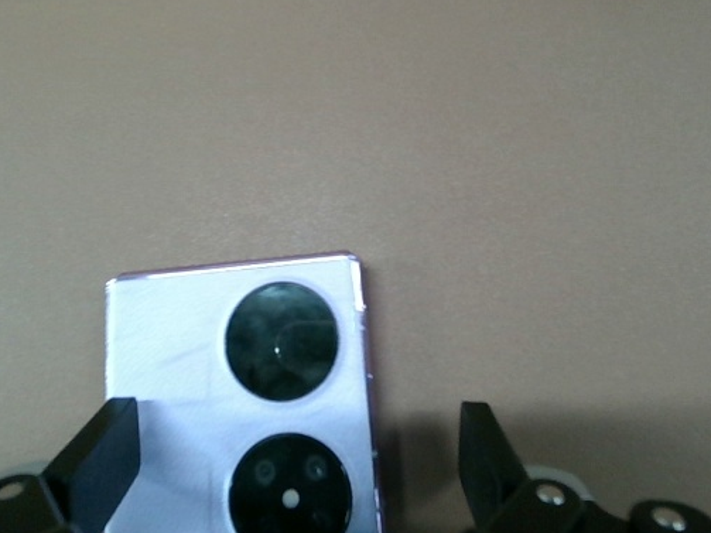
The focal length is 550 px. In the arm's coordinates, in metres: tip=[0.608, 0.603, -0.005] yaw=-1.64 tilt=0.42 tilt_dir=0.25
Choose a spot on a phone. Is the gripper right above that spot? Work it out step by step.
Phone: pixel (241, 358)
Spot straight below the gripper: (303, 414)
Offset right in the image ≈ -0.014 m
Offset up in the image ≈ 0.016 m
Image right, in the arm's axes = (cos(yaw), sin(yaw)) = (cos(-1.64), sin(-1.64)) = (-0.069, -0.998)
Image up, in the arm's axes = (-sin(yaw), cos(yaw)) = (0.998, -0.069)
Move = offset right · image right + offset up · image up = -0.014 · (-0.069, -0.998) + 0.016 · (0.998, -0.069) = (0.017, 0.013) m
New position = tip + move = (0.608, 0.603) + (0.017, 0.013) = (0.625, 0.616) m
Length of the move = √(0.017² + 0.013²) = 0.021 m
Lined up (within 0.02 m)? 0.021 ≥ 0.02, so no
